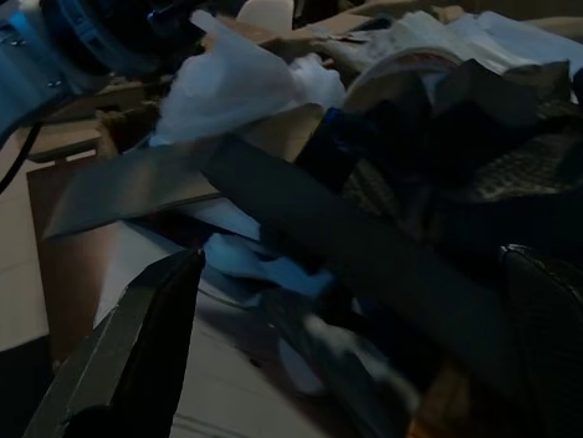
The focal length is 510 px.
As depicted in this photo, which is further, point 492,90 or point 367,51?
point 367,51

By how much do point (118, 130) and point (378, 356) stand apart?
11.14 inches

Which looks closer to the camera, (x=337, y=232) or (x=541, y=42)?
(x=337, y=232)

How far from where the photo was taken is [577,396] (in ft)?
0.252

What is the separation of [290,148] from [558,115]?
0.289 feet

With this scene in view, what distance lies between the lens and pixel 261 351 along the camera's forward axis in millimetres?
171

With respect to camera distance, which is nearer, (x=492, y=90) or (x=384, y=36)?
(x=492, y=90)

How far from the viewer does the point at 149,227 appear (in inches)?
8.22

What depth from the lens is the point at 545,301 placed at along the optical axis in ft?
0.290

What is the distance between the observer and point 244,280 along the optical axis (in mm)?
195

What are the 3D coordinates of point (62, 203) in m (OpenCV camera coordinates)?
(-0.099, -0.007, 0.222)

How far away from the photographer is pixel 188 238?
0.207m

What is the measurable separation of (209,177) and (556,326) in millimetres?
118

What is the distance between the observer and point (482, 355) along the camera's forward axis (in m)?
0.107

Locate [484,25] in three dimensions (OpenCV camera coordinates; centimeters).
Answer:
(11.5, -11.5, 29.0)

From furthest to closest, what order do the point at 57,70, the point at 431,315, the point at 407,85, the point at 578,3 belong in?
1. the point at 578,3
2. the point at 57,70
3. the point at 407,85
4. the point at 431,315

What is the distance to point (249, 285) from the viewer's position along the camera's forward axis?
19.4 centimetres

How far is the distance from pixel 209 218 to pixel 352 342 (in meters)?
0.077

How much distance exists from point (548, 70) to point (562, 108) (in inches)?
1.38

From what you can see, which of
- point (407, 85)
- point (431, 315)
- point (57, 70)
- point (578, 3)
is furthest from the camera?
point (578, 3)

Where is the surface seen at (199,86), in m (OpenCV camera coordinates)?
(-0.038, -0.054, 0.206)

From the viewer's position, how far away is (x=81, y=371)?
74 millimetres

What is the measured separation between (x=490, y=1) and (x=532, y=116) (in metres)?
0.329
